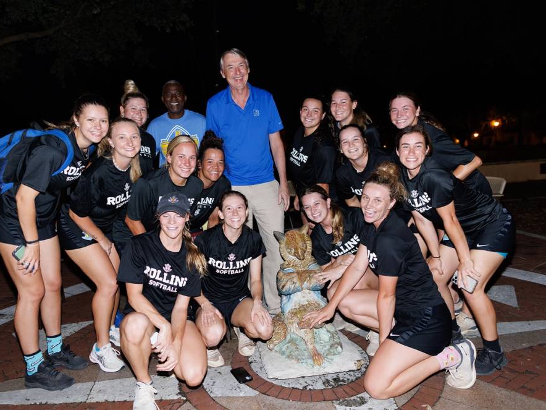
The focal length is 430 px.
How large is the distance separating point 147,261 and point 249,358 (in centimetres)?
150

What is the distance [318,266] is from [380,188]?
1043 mm

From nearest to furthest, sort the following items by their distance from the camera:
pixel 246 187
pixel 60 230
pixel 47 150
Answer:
1. pixel 47 150
2. pixel 60 230
3. pixel 246 187

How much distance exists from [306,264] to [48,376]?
2.61 meters

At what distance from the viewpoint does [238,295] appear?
14.8ft

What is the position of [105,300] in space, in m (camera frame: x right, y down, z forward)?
(-1.62, 0.92, 4.14)

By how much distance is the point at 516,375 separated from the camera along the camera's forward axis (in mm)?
3932

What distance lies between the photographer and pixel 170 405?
3.64 m

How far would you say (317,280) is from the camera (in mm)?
4176

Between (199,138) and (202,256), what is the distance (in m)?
2.08

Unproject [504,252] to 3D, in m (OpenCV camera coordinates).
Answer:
(2.11, 0.43, 4.02)

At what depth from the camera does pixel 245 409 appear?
3563 mm

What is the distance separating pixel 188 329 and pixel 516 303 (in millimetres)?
4112

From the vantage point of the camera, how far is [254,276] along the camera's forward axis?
4.41 metres

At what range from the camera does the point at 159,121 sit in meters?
5.49

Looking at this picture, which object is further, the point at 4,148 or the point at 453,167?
the point at 453,167

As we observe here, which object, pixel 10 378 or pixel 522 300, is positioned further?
pixel 522 300

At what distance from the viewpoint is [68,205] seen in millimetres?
4204

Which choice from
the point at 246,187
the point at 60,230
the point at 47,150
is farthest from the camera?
the point at 246,187

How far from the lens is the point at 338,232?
452 cm

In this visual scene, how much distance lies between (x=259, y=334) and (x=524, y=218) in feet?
28.8

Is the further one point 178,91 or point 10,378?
point 178,91

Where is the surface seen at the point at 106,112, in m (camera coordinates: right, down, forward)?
(-1.49, -0.83, 3.82)
